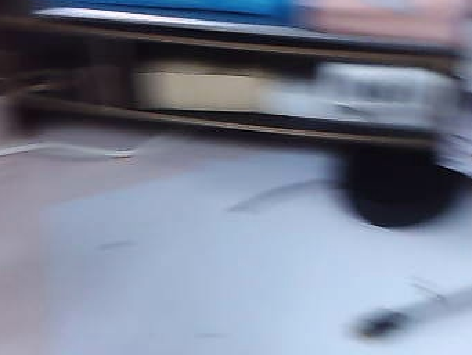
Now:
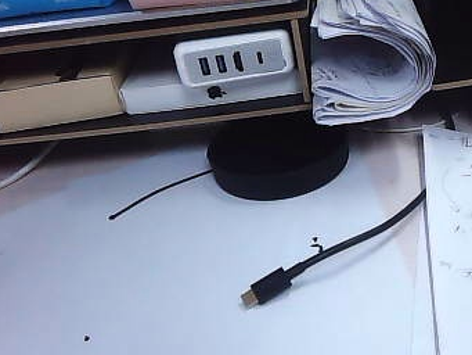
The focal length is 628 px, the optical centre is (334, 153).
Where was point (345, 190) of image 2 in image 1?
[460, 234]
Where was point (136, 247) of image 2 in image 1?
[261, 245]
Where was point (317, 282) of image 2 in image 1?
[427, 326]
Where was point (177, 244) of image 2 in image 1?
[299, 252]
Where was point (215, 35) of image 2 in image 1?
[369, 62]
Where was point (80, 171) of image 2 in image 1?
[212, 151]
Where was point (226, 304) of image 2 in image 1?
[342, 327]
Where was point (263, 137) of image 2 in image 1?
[388, 161]
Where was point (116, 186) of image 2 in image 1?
[245, 175]
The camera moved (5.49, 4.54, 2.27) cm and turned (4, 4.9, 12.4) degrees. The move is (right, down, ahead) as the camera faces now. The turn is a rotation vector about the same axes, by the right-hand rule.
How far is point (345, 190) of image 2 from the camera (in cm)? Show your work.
Match in image 1: (460, 234)
Lens distortion: small
Corrected for the turn = (460, 234) rotated by (-4, -4.9, -12.4) degrees = (425, 254)
Shift in x = 425 − 345 = 80 px
Pixels from centre = 425 − 334 = 91 px
Depth = (focal length × move right − pixels from centre × move ahead) / shift = (628 × 5.49 − 91 × 2.27) / 80 = (3447.72 − 206.57) / 80 = 3241.15 / 80 = 40.5 cm
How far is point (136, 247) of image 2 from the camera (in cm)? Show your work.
Match in image 1: (261, 245)
Lens distortion: small
Corrected for the turn = (261, 245) rotated by (-4, -4.9, -12.4) degrees = (232, 311)
Shift in x = 232 − 136 = 96 px
Pixels from centre = 232 − 334 = -102 px
Depth = (focal length × move right − pixels from centre × move ahead) / shift = (628 × 5.49 − (-102) × 2.27) / 96 = (3447.72 − (-231.54)) / 96 = 3679.26 / 96 = 38.3 cm
